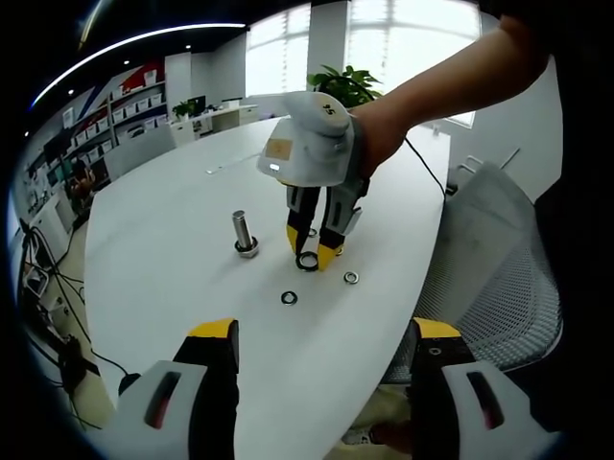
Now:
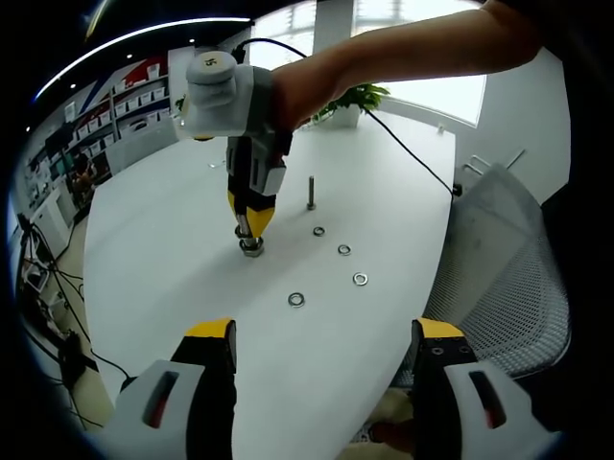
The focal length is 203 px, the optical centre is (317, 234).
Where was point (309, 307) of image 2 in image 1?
[302, 306]
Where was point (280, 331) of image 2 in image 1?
[275, 328]
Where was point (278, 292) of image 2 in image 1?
[272, 292]
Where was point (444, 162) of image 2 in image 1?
[439, 163]
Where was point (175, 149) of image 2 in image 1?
[174, 155]
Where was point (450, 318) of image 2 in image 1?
[440, 314]
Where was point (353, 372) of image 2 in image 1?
[345, 367]
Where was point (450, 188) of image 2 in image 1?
[443, 188]
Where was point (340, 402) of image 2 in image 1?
[332, 395]
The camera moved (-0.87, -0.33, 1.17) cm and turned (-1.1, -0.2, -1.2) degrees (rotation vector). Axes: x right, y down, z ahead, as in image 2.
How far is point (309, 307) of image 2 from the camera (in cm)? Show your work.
Same point in image 1: (302, 306)
Lens distortion: small
Corrected for the turn = (302, 306) rotated by (1.1, 0.2, 1.2) degrees = (301, 301)
Parallax in x = 301 - 309 = -8 px, too small to triangulate
Estimated depth ~ 21.8 cm
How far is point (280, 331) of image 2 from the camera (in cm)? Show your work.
Same point in image 1: (275, 328)
Lens distortion: too large to triangulate
Estimated depth ~ 19.4 cm
